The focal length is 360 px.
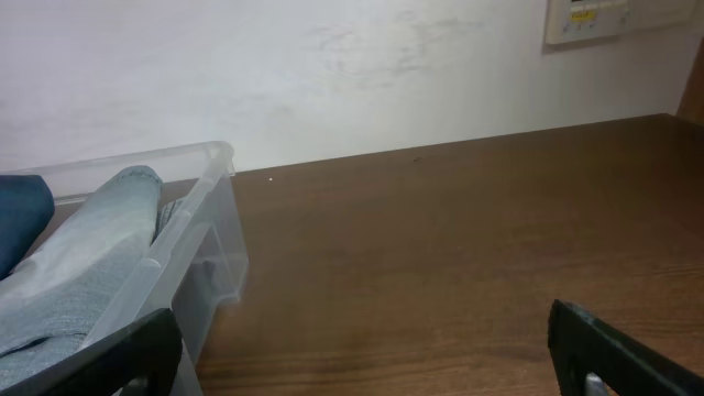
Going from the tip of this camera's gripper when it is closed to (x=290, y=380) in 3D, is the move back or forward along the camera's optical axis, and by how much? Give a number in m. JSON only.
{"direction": "forward", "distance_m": 0.177}

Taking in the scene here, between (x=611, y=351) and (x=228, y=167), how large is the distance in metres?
0.306

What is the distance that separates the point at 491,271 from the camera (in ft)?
1.131

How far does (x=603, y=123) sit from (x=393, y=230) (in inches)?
18.36

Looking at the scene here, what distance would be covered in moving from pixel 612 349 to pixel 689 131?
0.688 metres

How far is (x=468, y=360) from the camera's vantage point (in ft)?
0.878

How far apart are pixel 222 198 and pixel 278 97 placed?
316 mm

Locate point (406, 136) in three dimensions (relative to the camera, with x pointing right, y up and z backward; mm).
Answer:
(100, 104, -624)

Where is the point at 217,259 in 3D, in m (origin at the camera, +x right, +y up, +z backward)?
(-0.113, -0.054, -0.307)

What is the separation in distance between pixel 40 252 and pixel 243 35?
39.0 cm

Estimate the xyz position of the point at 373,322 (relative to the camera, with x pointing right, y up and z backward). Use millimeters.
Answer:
(21, -110, -309)

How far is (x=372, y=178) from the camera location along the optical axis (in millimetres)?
544

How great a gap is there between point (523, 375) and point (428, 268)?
128 millimetres

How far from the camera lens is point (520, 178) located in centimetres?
49.1

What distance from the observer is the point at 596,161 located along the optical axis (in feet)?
1.663

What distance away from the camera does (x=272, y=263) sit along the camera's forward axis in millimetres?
398

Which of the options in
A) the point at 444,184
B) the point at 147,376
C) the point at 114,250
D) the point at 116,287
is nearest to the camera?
the point at 147,376

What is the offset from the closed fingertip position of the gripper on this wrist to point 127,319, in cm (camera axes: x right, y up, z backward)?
(-10.2, -2.2, -6.9)

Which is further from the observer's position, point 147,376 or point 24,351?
point 24,351

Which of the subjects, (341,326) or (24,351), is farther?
(341,326)

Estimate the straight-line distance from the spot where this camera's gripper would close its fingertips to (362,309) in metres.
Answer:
0.239

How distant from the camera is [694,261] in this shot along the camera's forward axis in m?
0.322

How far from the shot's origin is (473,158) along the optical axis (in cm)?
56.1

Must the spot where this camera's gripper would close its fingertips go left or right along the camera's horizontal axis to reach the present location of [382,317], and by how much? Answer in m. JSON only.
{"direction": "right", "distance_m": 0.030}

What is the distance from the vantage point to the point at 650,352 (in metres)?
0.067

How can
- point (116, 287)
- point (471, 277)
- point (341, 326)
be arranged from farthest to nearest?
point (471, 277) > point (341, 326) > point (116, 287)

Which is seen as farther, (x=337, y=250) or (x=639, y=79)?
(x=639, y=79)
